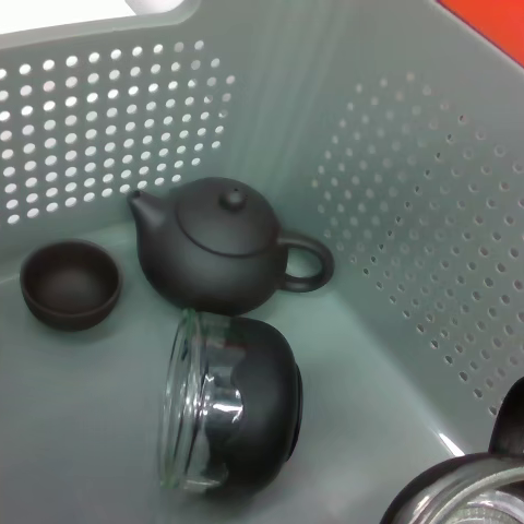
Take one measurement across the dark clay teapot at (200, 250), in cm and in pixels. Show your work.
True size: about 8.6 cm
Endpoints: (140, 262), (295, 232)
Size in pixels = sqrt((295 - 140)^2 + (262 - 232)^2) = 158 px
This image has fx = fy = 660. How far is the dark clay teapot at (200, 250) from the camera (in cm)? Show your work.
Distance from the camera = focal length * true size / size in pixels = 660 * 8.6 / 158 = 35.9 cm
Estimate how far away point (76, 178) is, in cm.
33.6
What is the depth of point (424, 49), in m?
0.284
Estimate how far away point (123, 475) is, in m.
0.293
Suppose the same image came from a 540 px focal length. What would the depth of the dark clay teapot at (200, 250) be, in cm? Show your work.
Distance from the camera = focal length * true size / size in pixels = 540 * 8.6 / 158 = 29.4 cm
